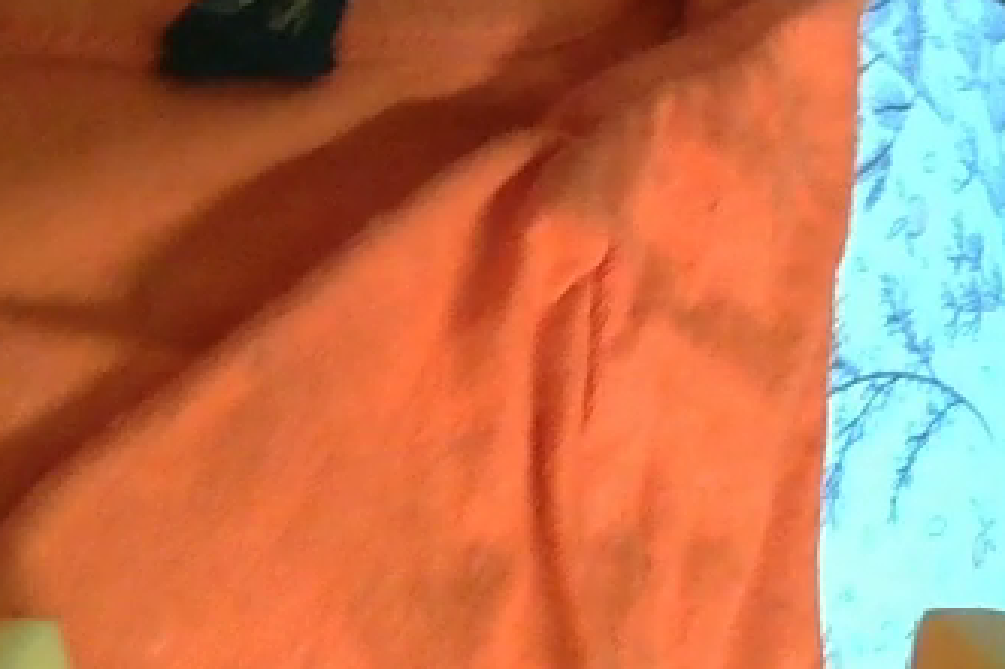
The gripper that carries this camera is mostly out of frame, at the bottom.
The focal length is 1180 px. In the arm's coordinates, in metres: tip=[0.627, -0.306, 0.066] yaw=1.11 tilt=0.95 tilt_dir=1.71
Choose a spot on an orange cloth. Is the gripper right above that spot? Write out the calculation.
Orange cloth: at (379, 401)
Going straight down, the gripper lands at: (272, 606)
Gap right in the image ≈ 0.013 m
Gap up in the image ≈ 0.019 m
Image right, in the arm's axes = (cos(yaw), sin(yaw)) = (cos(1.11), sin(1.11)) = (0.445, 0.896)
Image up, in the arm's axes = (-sin(yaw), cos(yaw)) = (-0.896, 0.445)
Move = gap right × image right + gap up × image up = 0.013 × (0.445, 0.896) + 0.019 × (-0.896, 0.445) = (-0.011, 0.020) m
New position = tip + move = (0.627, -0.306) + (-0.011, 0.020) = (0.616, -0.286) m
Distance to move = √((-0.011)² + 0.020²) = 0.023 m
Lined up (within 0.02 m)? 0.023 ≥ 0.02, so no
